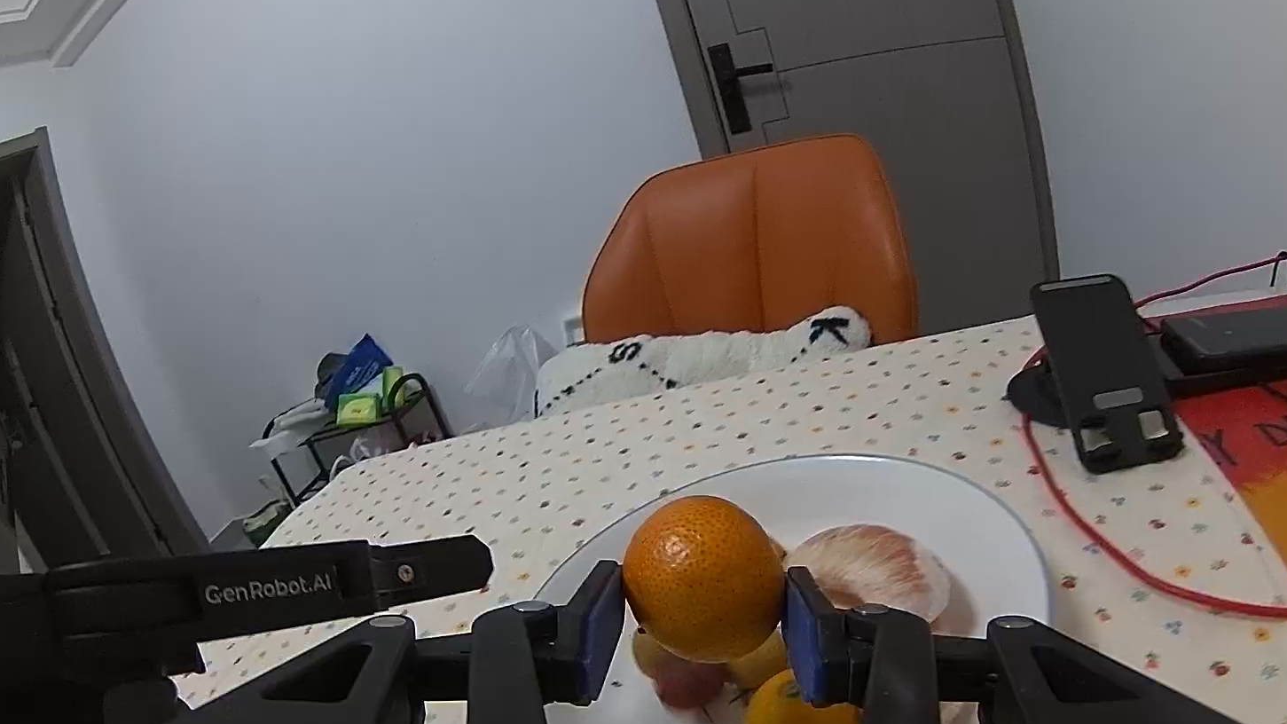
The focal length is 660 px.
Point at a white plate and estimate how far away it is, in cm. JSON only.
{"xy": [995, 564], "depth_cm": 22.9}
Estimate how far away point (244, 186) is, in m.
1.73
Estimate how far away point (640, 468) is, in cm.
44.7
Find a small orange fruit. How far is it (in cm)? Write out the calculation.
Position in the image: (704, 580)
Endpoints: (645, 520), (765, 640)
Span in the image = √((765 - 645)² + (640 - 520)²) = 170 px
True span ≈ 3.4 cm
Distance = focal length × true span / span in the image = 660 × 3.4 / 170 = 13.2 cm
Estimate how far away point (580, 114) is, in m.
1.59
